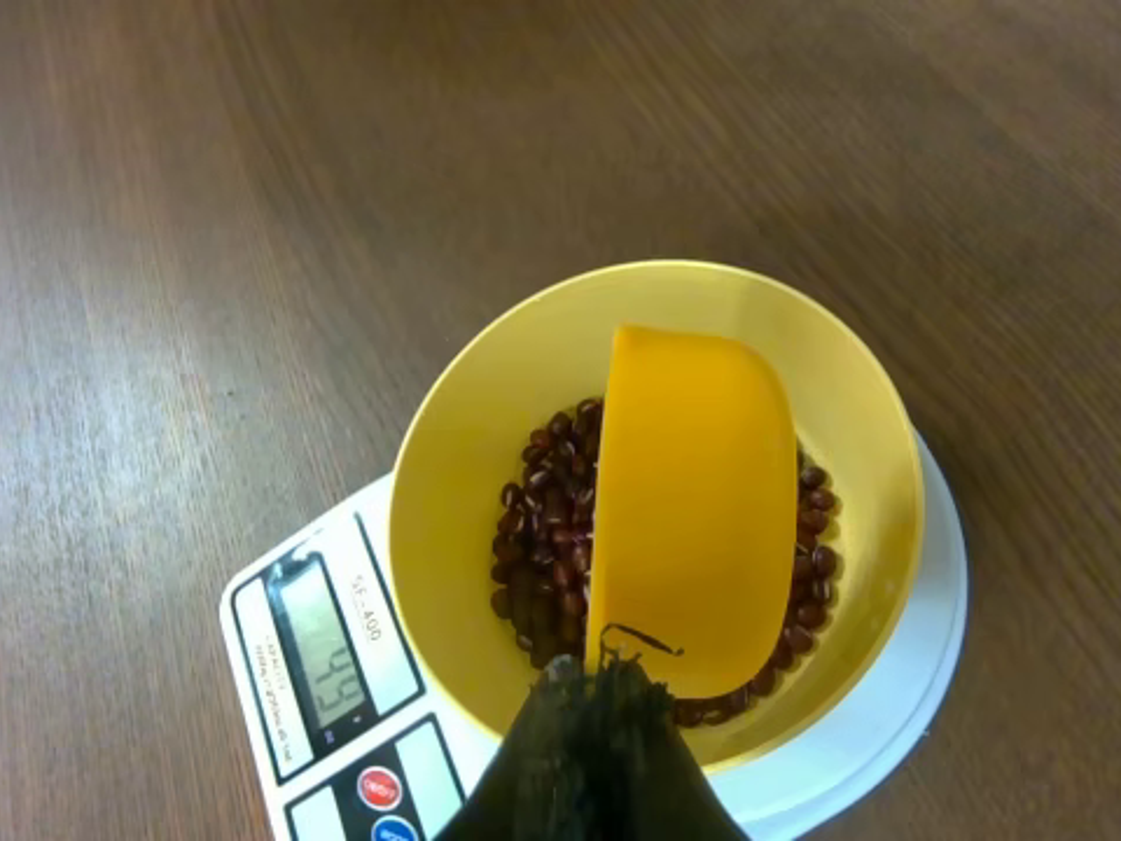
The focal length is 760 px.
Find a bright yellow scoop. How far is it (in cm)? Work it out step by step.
Pixel: (694, 505)
Edge pixels: (679, 697), (712, 336)
Size in pixels = √((712 − 679)² + (697 − 336)²) = 363 px
Real size ≈ 6.0 cm
Distance from the camera = focal length × real size ÷ size in pixels = 760 × 6.0 ÷ 363 = 12.6 cm
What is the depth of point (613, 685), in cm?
8.4
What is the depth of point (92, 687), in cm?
27.3
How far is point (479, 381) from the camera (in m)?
0.198
